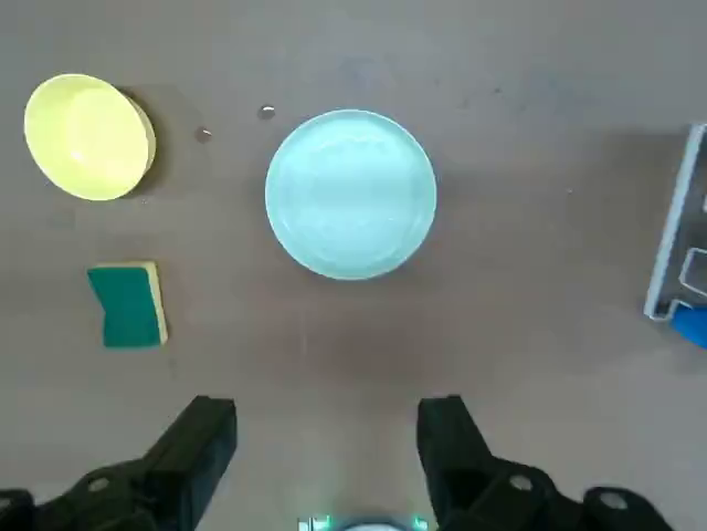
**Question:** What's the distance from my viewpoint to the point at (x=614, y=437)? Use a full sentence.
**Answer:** From where the picture was taken, the point at (x=614, y=437) is about 59.0 centimetres away.

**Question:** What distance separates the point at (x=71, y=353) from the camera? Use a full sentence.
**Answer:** The point at (x=71, y=353) lies at roughly 54.7 centimetres from the camera.

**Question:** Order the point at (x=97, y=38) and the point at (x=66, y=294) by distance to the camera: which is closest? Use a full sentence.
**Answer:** Comparing how far the point at (x=97, y=38) and the point at (x=66, y=294) are from the camera, the nearer is the point at (x=97, y=38).

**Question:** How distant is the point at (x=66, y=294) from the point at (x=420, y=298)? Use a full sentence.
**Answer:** The point at (x=420, y=298) and the point at (x=66, y=294) sit about 43.2 centimetres from each other.

